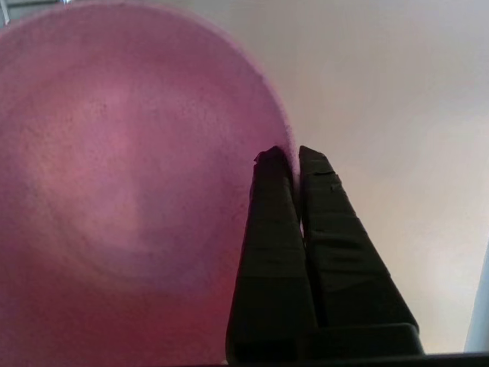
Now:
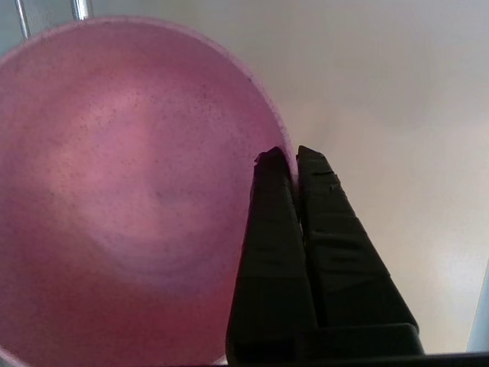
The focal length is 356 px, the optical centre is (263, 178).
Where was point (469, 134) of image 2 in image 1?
[461, 148]
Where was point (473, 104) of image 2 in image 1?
[464, 119]
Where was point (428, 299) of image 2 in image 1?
[424, 306]
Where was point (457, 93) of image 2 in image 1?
[449, 109]
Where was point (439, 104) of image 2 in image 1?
[431, 119]
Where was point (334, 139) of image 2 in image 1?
[329, 154]
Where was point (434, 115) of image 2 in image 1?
[427, 130]
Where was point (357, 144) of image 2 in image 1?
[351, 159]
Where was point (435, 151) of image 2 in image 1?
[428, 165]
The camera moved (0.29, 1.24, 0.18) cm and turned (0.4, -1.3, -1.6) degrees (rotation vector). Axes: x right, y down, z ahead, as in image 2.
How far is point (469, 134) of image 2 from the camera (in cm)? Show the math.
Same point in image 1: (461, 148)
Lens distortion: small
Without the rotation = (461, 148) rotated by (-0.4, 1.3, 1.6) degrees = (472, 156)
Parallax in y = 156 - 134 = 22 px
Pixels from centre = 156 - 178 = -22 px
Depth = (focal length * move down - pixels from centre * move ahead) / parallax = (356 * 1.24 - (-22) * 0.18) / 22 = (441.44 - (-3.96)) / 22 = 445.4 / 22 = 20.2 cm
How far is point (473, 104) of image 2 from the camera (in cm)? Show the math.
Same point in image 1: (464, 119)
Lens distortion: small
Without the rotation = (464, 119) rotated by (-0.4, 1.3, 1.6) degrees = (476, 127)
Parallax in y = 127 - 104 = 23 px
Pixels from centre = 127 - 178 = -51 px
Depth = (focal length * move down - pixels from centre * move ahead) / parallax = (356 * 1.24 - (-51) * 0.18) / 23 = (441.44 - (-9.18)) / 23 = 450.62 / 23 = 19.6 cm
